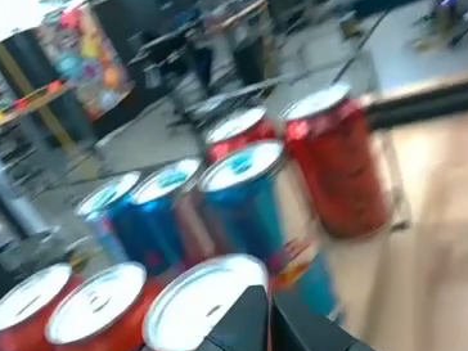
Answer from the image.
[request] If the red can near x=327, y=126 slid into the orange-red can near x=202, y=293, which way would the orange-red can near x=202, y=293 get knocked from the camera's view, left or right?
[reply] Left
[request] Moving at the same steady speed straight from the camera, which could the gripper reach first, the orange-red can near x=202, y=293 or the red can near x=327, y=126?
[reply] The orange-red can
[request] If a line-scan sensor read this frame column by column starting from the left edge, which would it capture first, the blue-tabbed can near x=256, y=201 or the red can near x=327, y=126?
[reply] The blue-tabbed can
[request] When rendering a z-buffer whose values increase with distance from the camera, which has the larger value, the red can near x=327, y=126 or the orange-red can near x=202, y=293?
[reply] The red can
